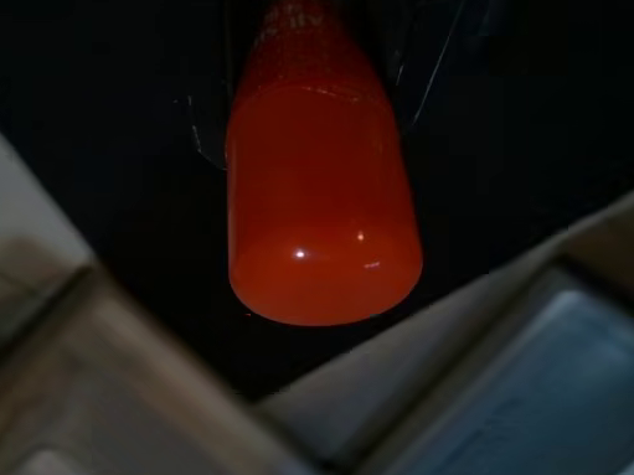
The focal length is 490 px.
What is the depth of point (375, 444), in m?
0.80
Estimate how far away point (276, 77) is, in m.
0.07
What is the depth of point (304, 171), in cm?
6.3
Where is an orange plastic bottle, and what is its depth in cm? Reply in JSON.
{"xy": [326, 252], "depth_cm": 6.2}
